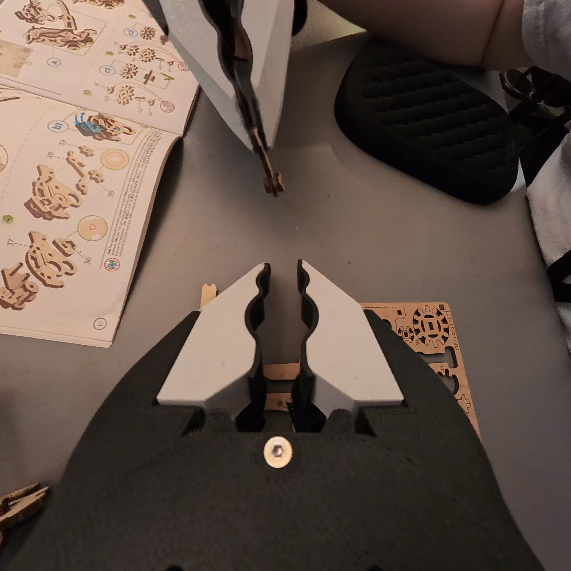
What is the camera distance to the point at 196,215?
162 mm

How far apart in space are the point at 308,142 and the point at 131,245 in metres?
0.16

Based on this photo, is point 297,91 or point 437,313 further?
point 297,91

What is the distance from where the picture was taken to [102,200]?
5.49 inches

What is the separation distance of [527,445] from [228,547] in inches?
9.15

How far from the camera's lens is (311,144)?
0.661 feet

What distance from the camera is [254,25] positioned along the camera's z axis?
107 mm

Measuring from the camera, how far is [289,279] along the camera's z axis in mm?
164

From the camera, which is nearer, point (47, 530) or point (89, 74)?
point (47, 530)

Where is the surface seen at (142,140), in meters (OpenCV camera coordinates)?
(-0.092, -0.093, 0.154)

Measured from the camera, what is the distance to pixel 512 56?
0.808 feet

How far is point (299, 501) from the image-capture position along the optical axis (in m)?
0.04

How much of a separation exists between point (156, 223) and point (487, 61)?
0.38 meters

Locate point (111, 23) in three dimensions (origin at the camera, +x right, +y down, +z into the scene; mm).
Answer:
(-137, -206, 188)

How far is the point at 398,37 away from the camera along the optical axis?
9.49 inches

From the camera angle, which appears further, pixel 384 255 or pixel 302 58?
pixel 302 58

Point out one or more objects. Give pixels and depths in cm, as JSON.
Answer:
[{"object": "open instruction booklet", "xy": [62, 185], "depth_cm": 13.6}, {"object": "laser-cut wooden sheet", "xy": [432, 333], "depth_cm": 17.3}]

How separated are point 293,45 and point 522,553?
0.34m
